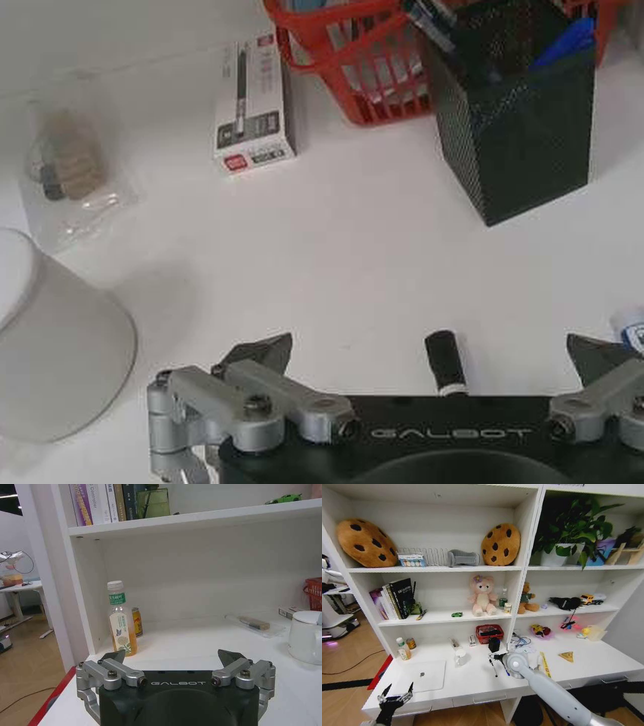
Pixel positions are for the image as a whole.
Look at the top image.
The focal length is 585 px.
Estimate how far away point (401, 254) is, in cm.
36.7
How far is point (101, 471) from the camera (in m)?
0.318
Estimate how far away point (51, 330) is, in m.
0.300
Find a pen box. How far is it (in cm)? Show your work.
Location: (250, 104)
Edge pixels: (217, 107), (288, 98)
Size in pixels = √((288 - 217)² + (107 - 98)²) = 72 px
Physical size ≈ 5.9 cm
Depth = focal length × physical size / size in pixels = 585 × 5.9 / 72 = 47.9 cm
